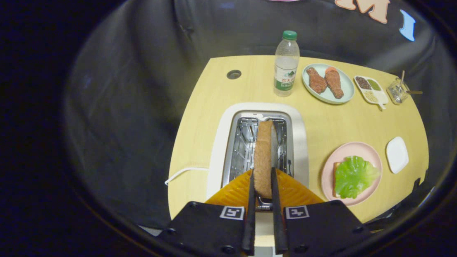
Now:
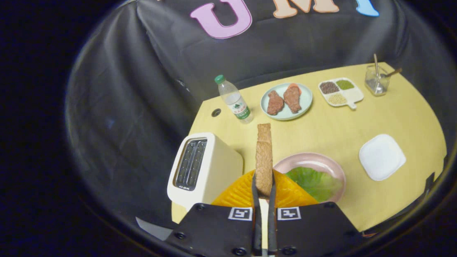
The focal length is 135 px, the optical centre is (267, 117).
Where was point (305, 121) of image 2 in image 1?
[346, 109]
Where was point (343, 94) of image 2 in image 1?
[374, 93]
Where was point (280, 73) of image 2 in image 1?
[308, 51]
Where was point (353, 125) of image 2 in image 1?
[380, 123]
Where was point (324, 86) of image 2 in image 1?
[359, 80]
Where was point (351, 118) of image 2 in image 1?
[380, 117]
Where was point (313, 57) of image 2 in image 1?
[346, 48]
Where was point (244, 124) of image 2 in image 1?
[280, 97]
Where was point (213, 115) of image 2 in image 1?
[229, 76]
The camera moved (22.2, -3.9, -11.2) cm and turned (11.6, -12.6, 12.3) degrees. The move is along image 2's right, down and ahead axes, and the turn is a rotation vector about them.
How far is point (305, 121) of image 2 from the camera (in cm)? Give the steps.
In image 1: (346, 109)
Lens distortion: too large to triangulate
Depth by eye ~ 46.1 cm
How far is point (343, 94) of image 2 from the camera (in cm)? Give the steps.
In image 1: (374, 93)
Lens distortion: too large to triangulate
Depth by eye ~ 47.4 cm
